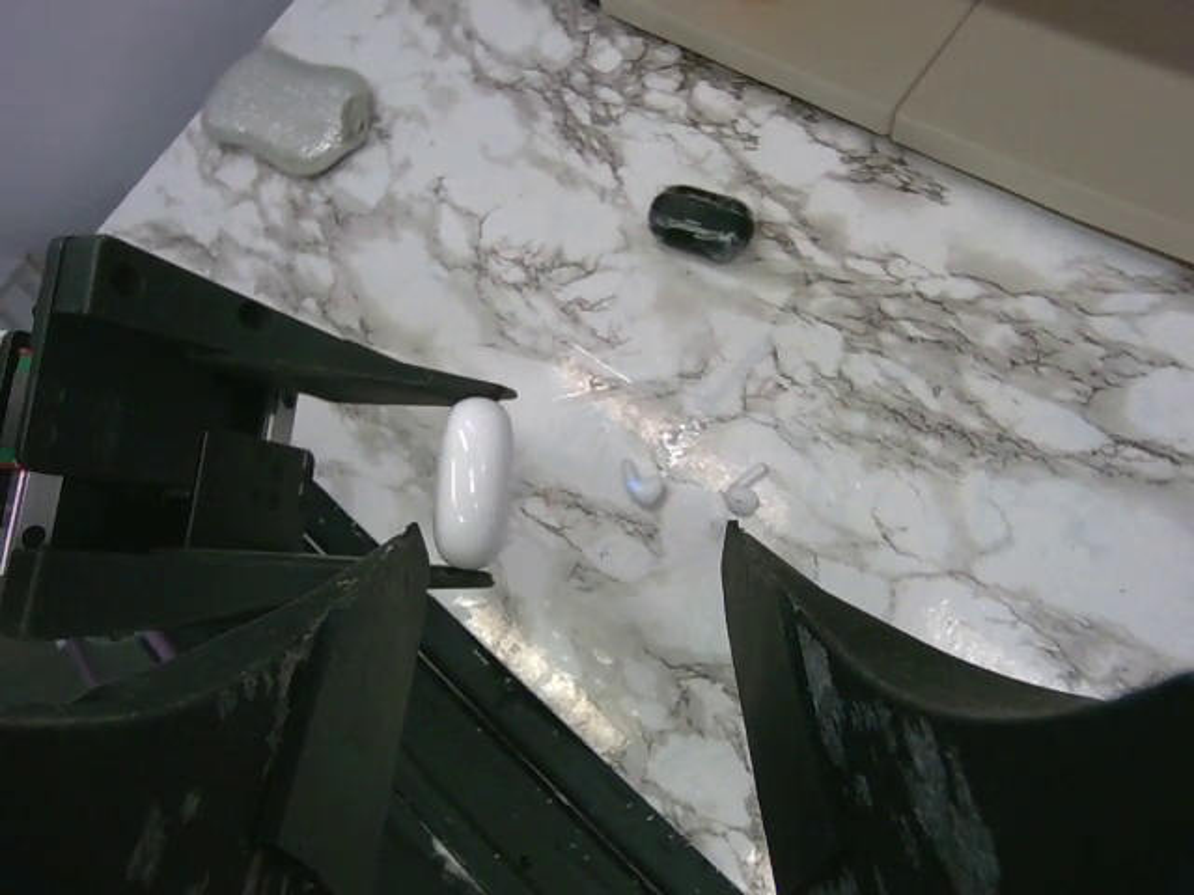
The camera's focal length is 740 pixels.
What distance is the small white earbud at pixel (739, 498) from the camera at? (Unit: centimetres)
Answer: Roughly 41.0 centimetres.
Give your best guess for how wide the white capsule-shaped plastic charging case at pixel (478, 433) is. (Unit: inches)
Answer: roughly 0.9 inches
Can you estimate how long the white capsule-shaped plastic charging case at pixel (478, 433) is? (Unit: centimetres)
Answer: Around 5.2 centimetres, longest side.
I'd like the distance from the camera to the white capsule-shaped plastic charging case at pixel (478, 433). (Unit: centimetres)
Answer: Its depth is about 22.0 centimetres.
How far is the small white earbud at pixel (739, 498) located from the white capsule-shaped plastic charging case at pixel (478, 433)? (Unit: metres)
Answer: The distance is about 0.224 metres.
